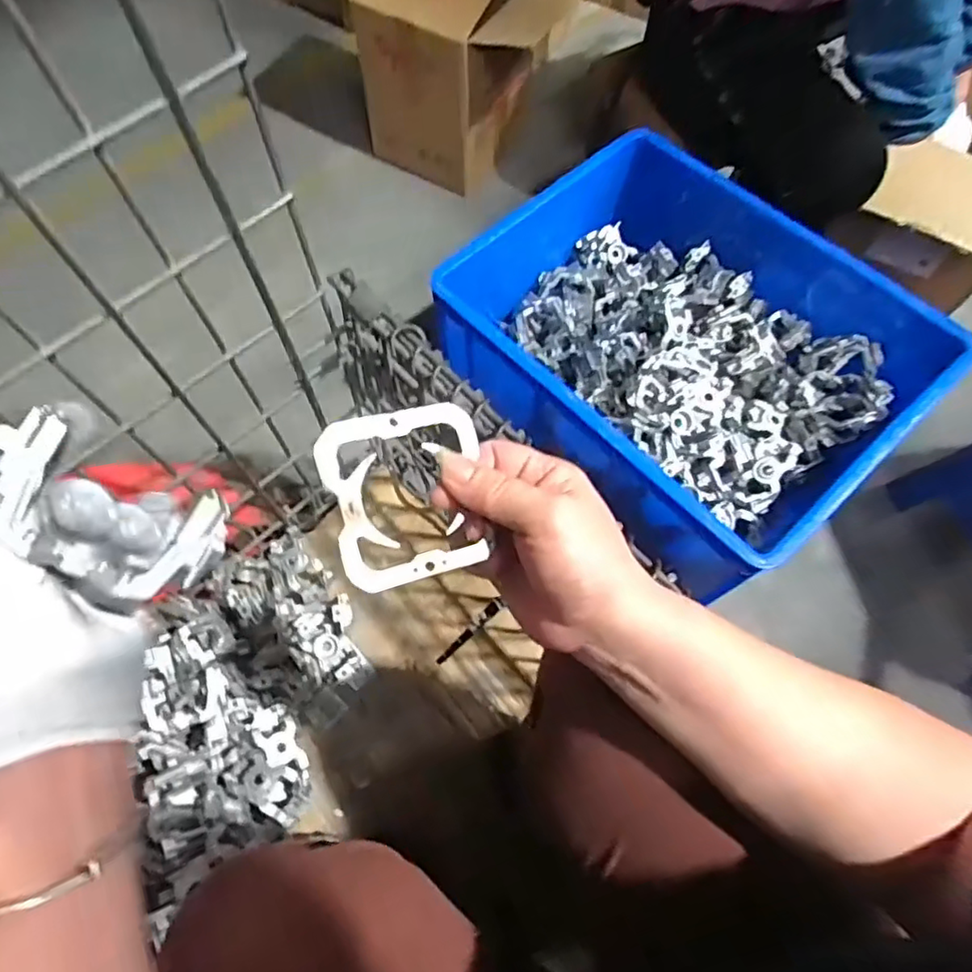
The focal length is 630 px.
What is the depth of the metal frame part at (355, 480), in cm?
28.6
